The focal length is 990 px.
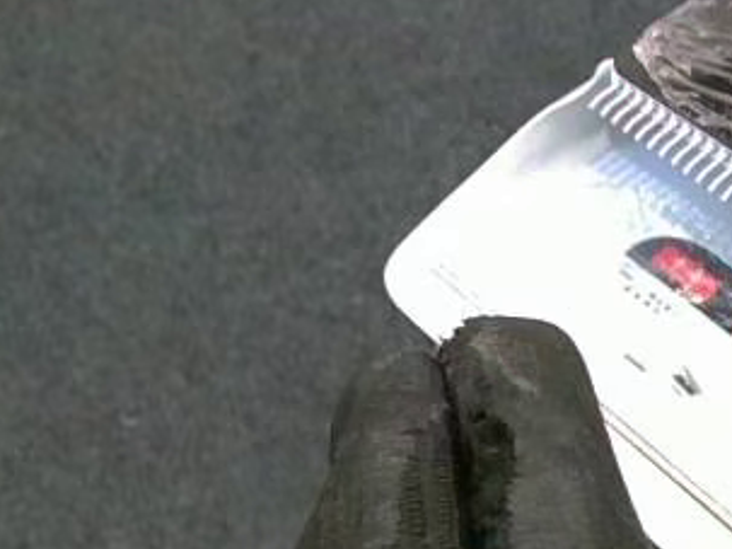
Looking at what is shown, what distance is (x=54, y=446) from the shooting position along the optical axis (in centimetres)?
43.2

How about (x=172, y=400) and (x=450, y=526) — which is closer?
(x=450, y=526)

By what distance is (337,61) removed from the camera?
55.3 centimetres

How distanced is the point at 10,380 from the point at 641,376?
279 millimetres

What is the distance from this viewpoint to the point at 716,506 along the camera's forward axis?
0.39 meters

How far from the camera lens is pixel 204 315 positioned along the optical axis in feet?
1.52

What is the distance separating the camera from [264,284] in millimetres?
471

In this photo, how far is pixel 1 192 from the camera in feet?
1.71

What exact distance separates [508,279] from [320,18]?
21.7cm

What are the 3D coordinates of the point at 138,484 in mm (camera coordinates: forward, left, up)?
(419, 94, -87)

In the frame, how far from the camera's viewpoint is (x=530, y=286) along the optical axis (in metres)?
0.45

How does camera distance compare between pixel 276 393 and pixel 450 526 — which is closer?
pixel 450 526

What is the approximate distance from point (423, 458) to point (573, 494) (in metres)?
0.01

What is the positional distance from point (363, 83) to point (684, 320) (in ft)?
0.72

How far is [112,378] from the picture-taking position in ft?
1.47

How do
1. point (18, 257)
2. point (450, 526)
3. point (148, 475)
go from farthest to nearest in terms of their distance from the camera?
point (18, 257)
point (148, 475)
point (450, 526)

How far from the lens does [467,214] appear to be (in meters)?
0.48

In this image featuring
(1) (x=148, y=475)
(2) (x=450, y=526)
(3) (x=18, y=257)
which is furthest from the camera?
(3) (x=18, y=257)

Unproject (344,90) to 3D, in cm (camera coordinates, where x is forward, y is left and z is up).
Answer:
(54.0, 1.2, 10.2)

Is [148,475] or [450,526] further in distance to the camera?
[148,475]

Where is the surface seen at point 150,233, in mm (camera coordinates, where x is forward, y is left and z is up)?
(495, 107, 21)

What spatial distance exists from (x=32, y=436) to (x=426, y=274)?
7.40 inches

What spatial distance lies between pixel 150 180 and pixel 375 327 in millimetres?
151
